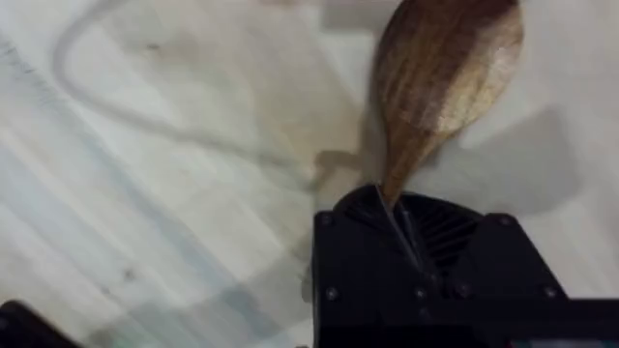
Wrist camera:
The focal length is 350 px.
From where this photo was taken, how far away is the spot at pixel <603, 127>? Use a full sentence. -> In camera coordinates, the spot at pixel <603, 127> has a depth of 202 mm.
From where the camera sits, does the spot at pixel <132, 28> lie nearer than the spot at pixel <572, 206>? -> yep
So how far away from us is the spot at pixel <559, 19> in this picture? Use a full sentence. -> Measured from the camera, the spot at pixel <559, 19> is 180 mm away.
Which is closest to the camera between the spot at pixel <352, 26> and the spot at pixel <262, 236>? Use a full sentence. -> Of the spot at pixel <352, 26> and the spot at pixel <262, 236>, nearest the camera position is the spot at pixel <352, 26>.
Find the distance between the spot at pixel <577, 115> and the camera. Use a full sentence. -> The z-distance from the camera to the spot at pixel <577, 115> is 200 mm.
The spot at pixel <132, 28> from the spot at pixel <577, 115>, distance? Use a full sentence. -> The spot at pixel <132, 28> and the spot at pixel <577, 115> are 253 mm apart.
